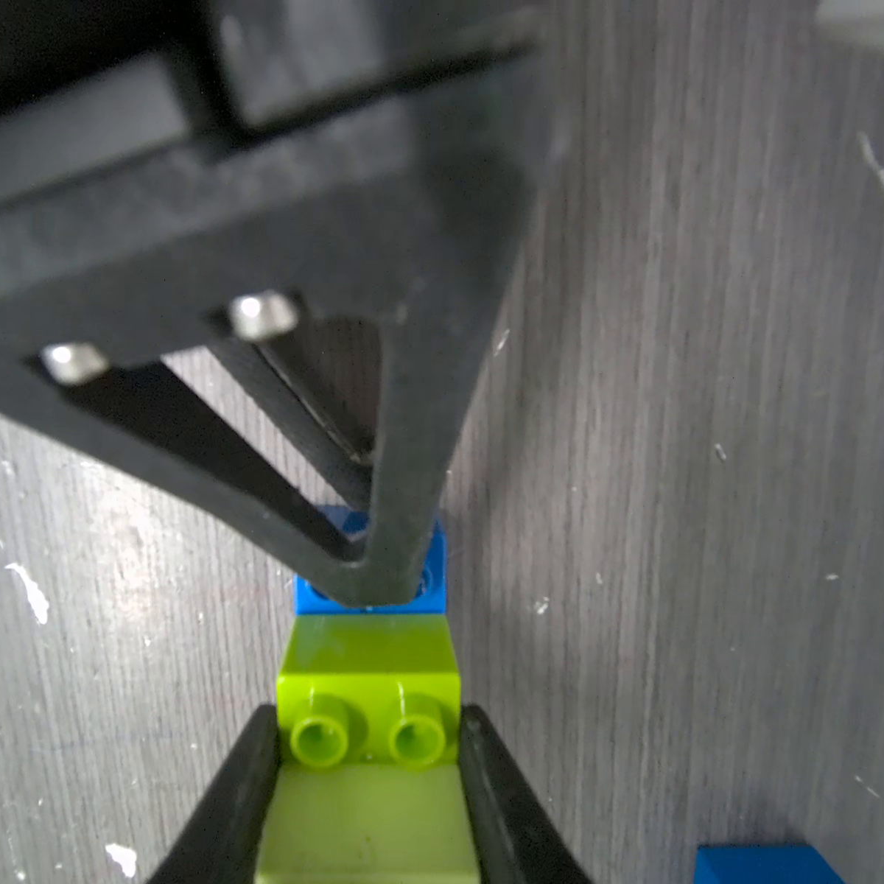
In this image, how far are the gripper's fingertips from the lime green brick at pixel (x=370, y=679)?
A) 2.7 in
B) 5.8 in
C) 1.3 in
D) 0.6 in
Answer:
D
